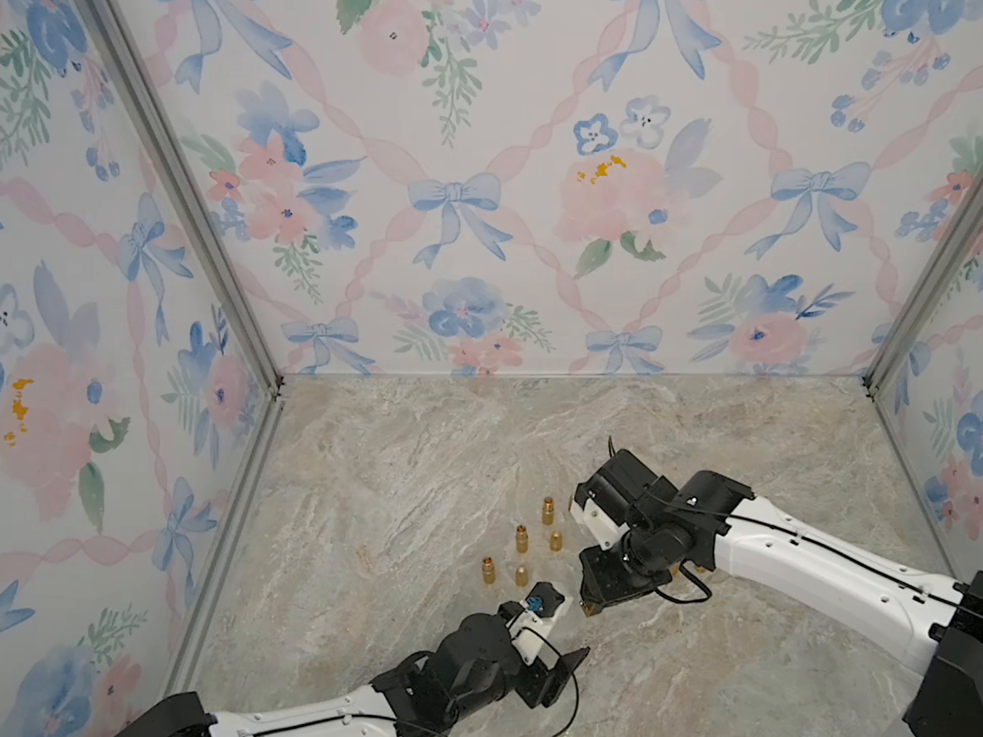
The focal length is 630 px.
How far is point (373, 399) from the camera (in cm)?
120.5
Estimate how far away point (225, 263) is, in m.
1.050
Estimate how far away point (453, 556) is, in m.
0.993
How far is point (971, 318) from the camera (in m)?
1.013
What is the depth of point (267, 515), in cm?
104.7
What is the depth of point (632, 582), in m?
0.699
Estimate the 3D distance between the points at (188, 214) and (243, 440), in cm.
41.2
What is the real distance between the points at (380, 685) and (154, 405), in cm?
56.0
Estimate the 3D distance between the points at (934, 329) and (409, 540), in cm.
97.3
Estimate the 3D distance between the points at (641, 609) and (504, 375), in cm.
53.8
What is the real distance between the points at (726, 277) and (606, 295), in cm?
21.0
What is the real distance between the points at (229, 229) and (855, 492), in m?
1.122
